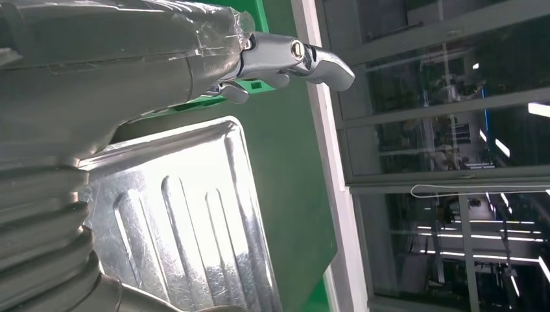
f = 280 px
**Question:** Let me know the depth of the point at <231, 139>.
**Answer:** approx. 30.6 centimetres

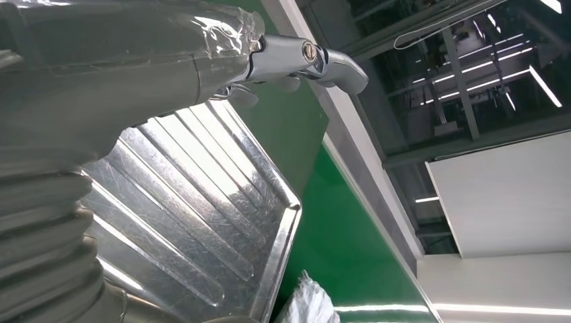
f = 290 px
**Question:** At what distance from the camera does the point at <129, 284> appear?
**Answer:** approx. 23.3 centimetres

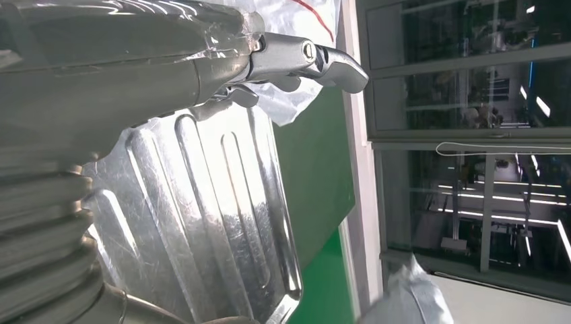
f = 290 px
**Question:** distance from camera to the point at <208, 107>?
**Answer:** approx. 26.8 centimetres

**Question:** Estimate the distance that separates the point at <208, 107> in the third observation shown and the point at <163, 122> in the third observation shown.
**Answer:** approx. 4.9 centimetres

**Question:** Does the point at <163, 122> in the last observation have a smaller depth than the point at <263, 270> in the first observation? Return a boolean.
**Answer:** true

